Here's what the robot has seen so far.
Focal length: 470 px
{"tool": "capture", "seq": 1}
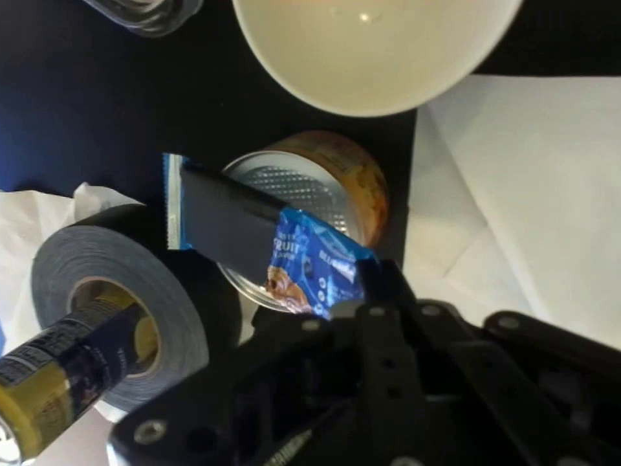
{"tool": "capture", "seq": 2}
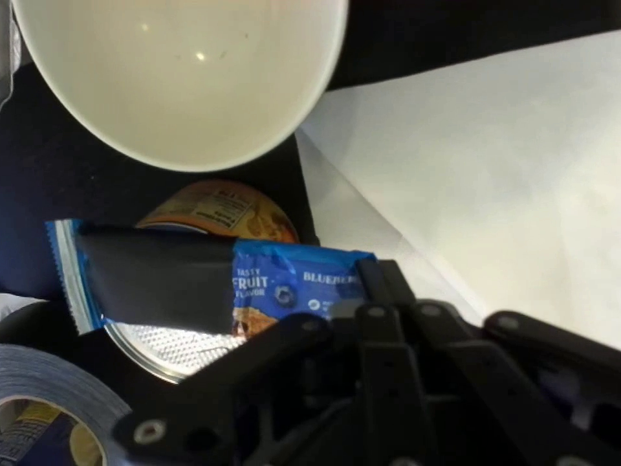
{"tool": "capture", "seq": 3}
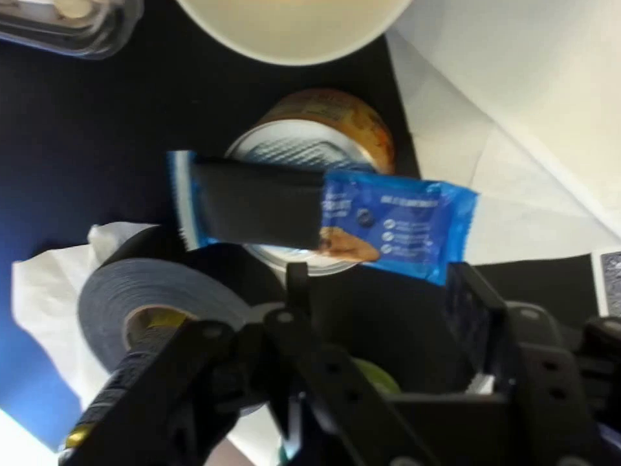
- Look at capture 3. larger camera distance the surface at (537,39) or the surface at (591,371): the surface at (537,39)
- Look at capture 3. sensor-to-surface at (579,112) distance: 24 centimetres
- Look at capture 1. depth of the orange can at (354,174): 24 centimetres
